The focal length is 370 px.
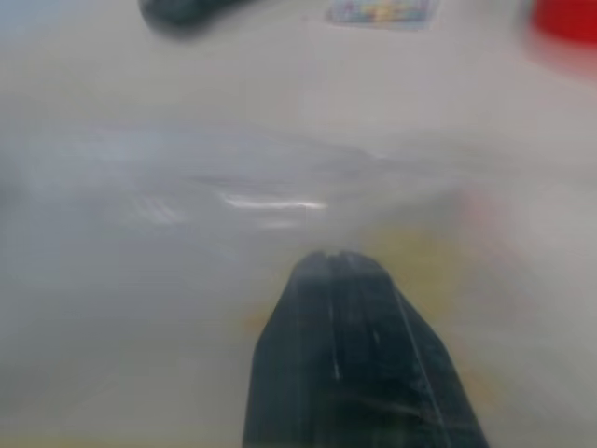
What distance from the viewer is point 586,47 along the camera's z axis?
0.239 meters
